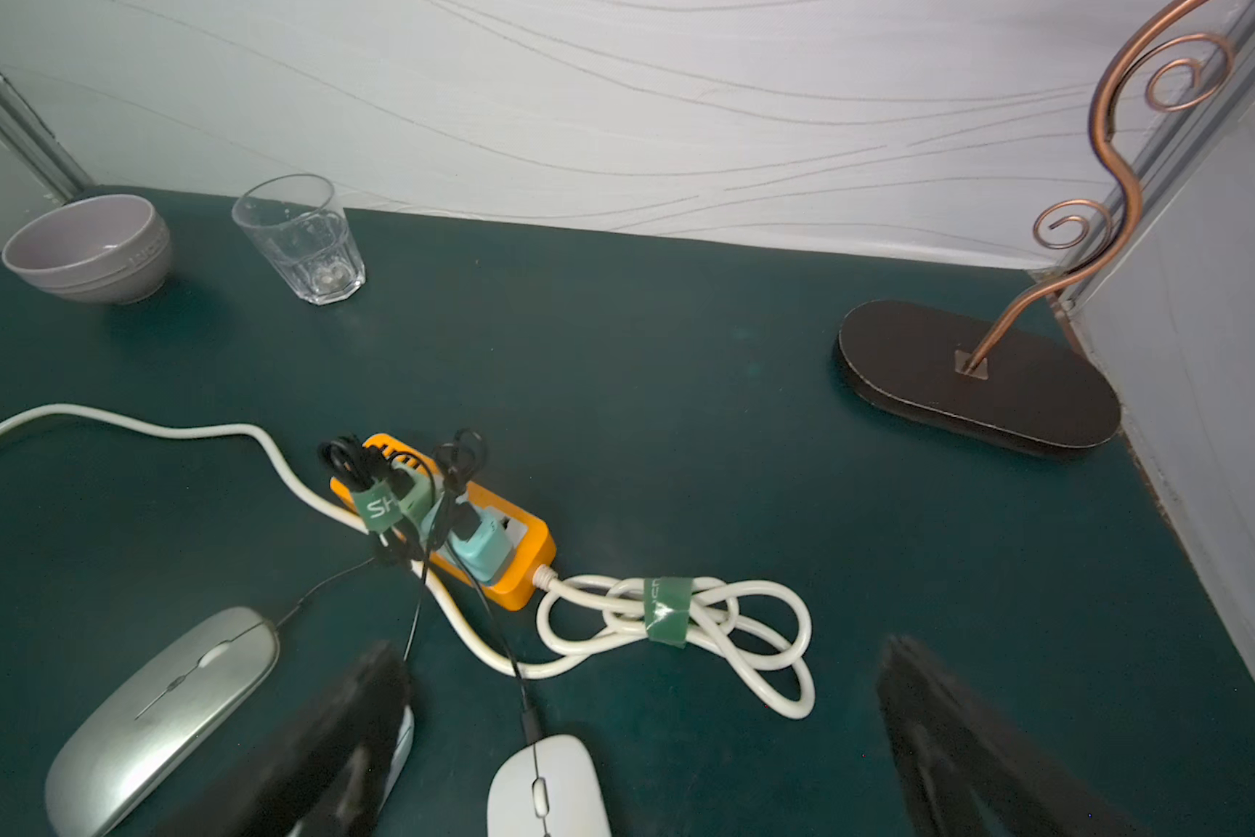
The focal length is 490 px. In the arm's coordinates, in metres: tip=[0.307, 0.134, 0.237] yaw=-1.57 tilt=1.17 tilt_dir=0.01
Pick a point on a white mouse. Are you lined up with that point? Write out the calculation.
White mouse: pixel (546, 787)
Spot straight below the gripper: (645, 781)
Gap right in the picture ≈ -0.051 m
Gap up in the picture ≈ -0.004 m
Picture right, in the arm's axes = (cos(yaw), sin(yaw)) = (cos(-1.57), sin(-1.57)) = (0.001, -1.000)
Picture up, in the arm's axes = (-sin(yaw), cos(yaw)) = (1.000, 0.001)
Move = gap right * picture right + gap up * picture up = -0.051 * (0.001, -1.000) + (-0.004) * (1.000, 0.001) = (-0.004, 0.051) m
Target = tip + move = (0.307, 0.134) + (-0.004, 0.051) = (0.303, 0.185) m
Length of the move = sqrt((-0.004)^2 + 0.051^2) = 0.051 m
Lined up (within 0.02 m)? 0.051 >= 0.02, so no
